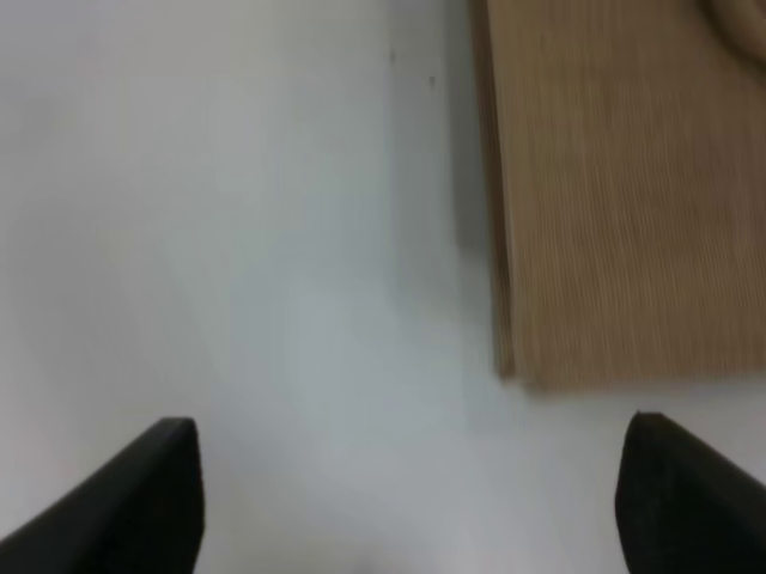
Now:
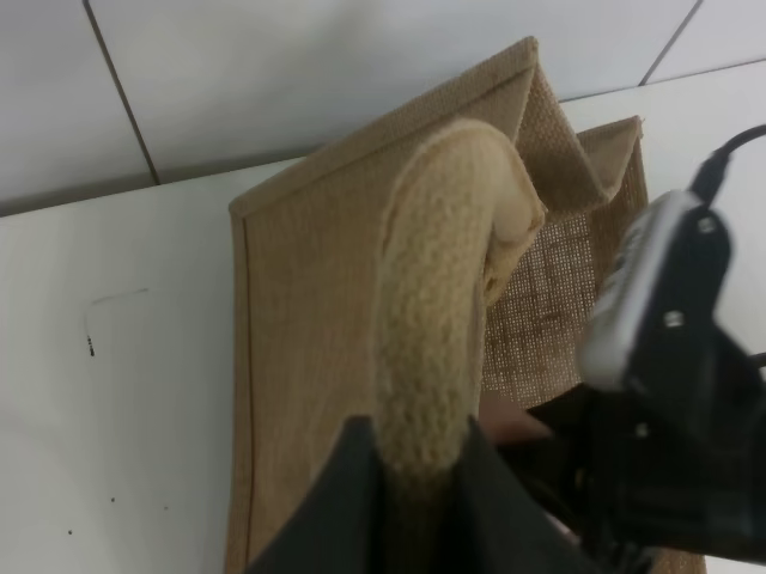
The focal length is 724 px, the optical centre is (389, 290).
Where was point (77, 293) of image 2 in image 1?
out of view
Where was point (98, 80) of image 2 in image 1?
out of view
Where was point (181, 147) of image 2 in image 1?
out of view
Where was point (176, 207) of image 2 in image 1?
out of view
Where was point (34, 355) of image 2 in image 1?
out of view
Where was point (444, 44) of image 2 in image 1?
out of view
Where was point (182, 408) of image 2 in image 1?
out of view
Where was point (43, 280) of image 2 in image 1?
out of view
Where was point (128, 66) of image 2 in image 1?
out of view
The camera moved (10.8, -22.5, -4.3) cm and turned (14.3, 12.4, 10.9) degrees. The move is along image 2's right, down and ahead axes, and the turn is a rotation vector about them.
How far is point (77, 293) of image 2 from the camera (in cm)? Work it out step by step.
Same point in image 1: out of view, so can't triangulate
Depth by eye ≈ 50.7 cm
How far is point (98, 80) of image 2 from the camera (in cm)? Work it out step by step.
Same point in image 1: out of view, so can't triangulate
Depth by eye ≈ 41.0 cm
